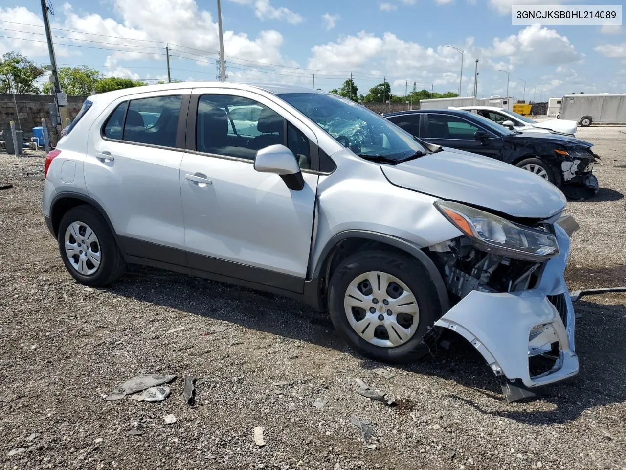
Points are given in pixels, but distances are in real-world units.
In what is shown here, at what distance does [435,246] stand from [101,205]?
2933mm

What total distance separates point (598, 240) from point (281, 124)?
4907 mm

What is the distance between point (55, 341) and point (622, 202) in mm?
9227

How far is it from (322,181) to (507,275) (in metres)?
1.33

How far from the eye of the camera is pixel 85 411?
9.27 ft

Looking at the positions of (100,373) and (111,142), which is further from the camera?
(111,142)

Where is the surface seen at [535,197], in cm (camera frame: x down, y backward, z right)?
(-25, -323, 146)

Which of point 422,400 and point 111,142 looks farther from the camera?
point 111,142

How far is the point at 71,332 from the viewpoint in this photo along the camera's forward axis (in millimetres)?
3855

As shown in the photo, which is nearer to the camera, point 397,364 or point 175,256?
point 397,364

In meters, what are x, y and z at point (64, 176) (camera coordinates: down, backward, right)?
(-0.53, -4.50, -2.27)

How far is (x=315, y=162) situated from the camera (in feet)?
11.2

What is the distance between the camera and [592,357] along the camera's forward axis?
134 inches

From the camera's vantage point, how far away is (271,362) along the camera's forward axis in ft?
11.1

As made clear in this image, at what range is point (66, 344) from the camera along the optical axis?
366 centimetres

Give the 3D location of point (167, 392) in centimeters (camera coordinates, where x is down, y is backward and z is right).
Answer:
(97, -303, -90)

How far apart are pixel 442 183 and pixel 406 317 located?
88 cm

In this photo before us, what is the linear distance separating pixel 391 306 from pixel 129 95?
3.01 meters

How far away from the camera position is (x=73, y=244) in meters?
4.66

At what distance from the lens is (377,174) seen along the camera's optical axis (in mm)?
3244

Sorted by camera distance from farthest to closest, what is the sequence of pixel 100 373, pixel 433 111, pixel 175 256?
1. pixel 433 111
2. pixel 175 256
3. pixel 100 373

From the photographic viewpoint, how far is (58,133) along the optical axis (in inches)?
901

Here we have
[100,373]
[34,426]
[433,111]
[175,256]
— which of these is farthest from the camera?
[433,111]
